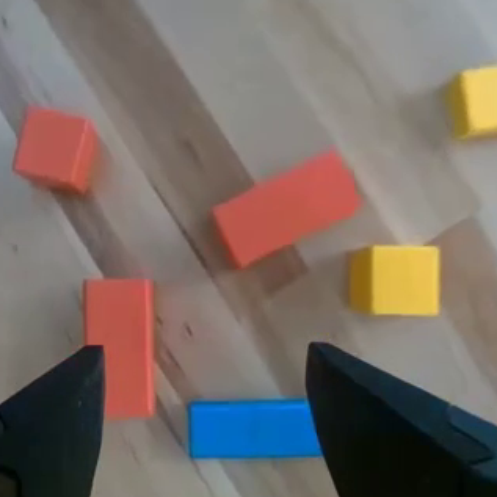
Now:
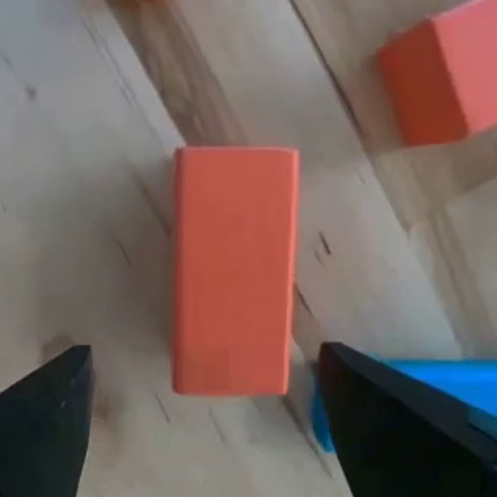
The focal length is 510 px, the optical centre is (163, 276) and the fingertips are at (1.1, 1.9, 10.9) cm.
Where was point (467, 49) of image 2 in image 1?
[233, 223]
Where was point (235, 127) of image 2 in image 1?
[131, 263]
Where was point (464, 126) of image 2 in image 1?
[238, 262]
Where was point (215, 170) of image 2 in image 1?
[104, 292]
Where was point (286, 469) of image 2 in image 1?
[174, 475]
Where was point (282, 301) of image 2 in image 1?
[145, 365]
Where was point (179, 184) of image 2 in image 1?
[85, 301]
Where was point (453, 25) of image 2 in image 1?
[224, 212]
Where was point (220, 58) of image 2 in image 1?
[119, 225]
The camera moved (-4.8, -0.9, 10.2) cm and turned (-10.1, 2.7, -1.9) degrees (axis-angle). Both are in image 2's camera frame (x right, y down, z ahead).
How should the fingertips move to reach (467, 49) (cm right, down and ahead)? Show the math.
Match in image 1: (233, 223)
Lens distortion: small
With the camera's turn undone = (233, 223) rotated by (10.1, -2.7, 1.9) degrees = (214, 132)
Shift in x = 214 - 467 = -253 px
Pixels from centre = 214 - 163 = 51 px
Depth = (focal length · move right - pixels from centre · move ahead) / shift = (510 · (-4.8) - 51 · 10.2) / (-253) = (-2448 - 520.2) / (-253) = -2968.2 / (-253) = 11.7 cm
Right of the camera ≈ 7.1 cm
Down from the camera ≈ -5.3 cm
Offset = (right, down, depth) - fingertips = (7.1, -5.3, 11.7) - (1.1, 1.9, 10.9) = (6.0, -7.2, 0.8) cm
Is that point where the fingertips would close? no
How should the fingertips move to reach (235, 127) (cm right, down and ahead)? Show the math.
Match in image 1: (131, 263)
Lens distortion: small
With the camera's turn undone = (131, 263) rotated by (10.1, -2.7, 1.9) degrees = (108, 170)
Shift in x = 108 - 235 = -127 px
Pixels from centre = 108 - 163 = -55 px
Depth = (focal length · move right - pixels from centre · move ahead) / shift = (510 · (-4.8) - (-55) · 10.2) / (-127) = (-2448 - (-561)) / (-127) = -1887 / (-127) = 14.9 cm
Right of the camera = (x - centre x) · depth / focal length = (235 - 163) · 14.9 / 510 = 2.1 cm
Down from the camera = (y - centre y) · depth / focal length = (127 - 276) · 14.9 / 510 = -4.4 cm
Offset = (right, down, depth) - fingertips = (2.1, -4.4, 14.9) - (1.1, 1.9, 10.9) = (1.0, -6.3, 4.0) cm
Is that point where the fingertips would close? no
